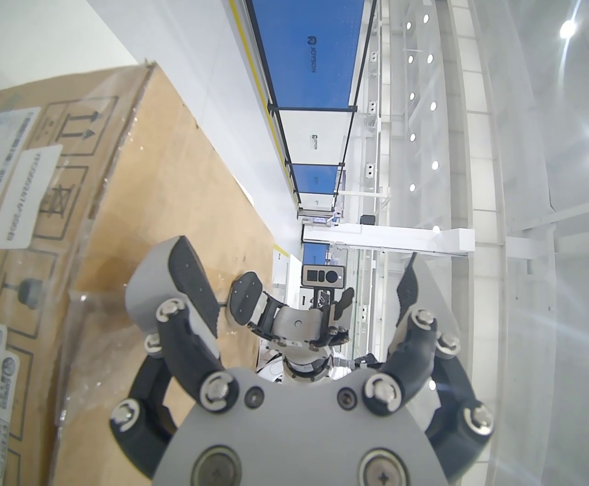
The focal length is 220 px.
From the camera's viewpoint, the closer of pixel (73, 263) and pixel (323, 184) is pixel (73, 263).
A string stretched from pixel (349, 303) to pixel (323, 184) would measure 4.71 m.
Pixel (489, 211) appears at a camera distance of 3.86 m.
Going straight from pixel (465, 70) to pixel (368, 85) covers 2.25 m.
In this image, the depth of pixel (465, 70) is roughly 4.16 m.
